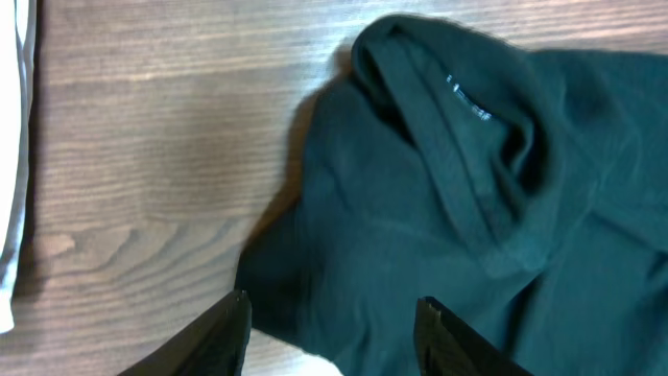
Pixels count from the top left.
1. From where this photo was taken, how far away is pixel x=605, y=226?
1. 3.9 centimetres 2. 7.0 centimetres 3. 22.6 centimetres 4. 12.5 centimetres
3
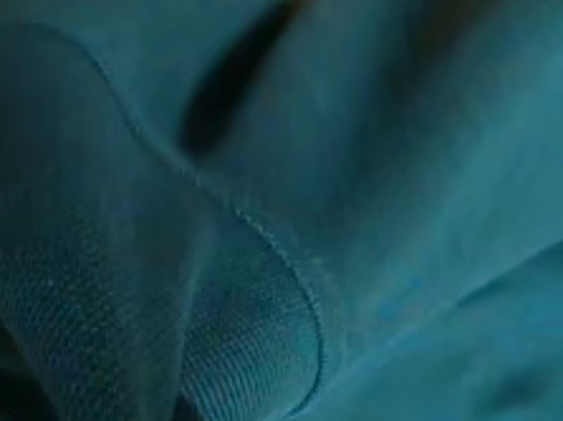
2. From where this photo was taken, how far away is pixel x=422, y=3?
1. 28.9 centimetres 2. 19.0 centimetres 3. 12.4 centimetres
1
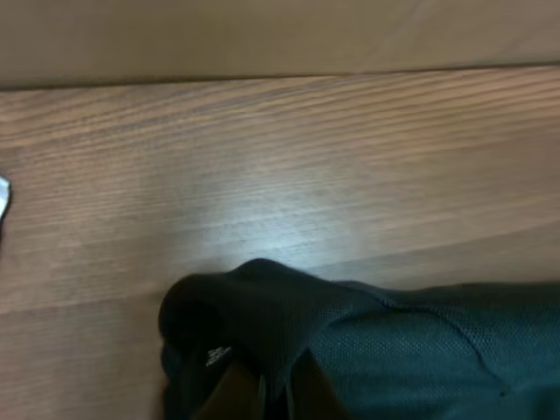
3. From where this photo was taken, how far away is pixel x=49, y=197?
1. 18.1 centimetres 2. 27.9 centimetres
2
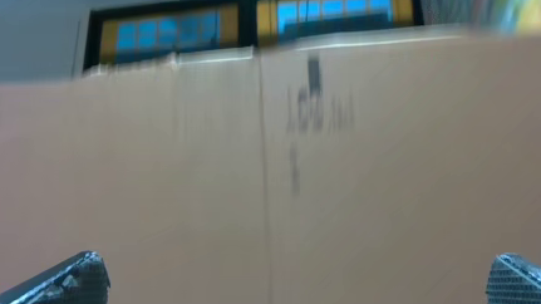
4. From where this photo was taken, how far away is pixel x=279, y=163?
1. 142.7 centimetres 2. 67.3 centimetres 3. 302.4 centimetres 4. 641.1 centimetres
2
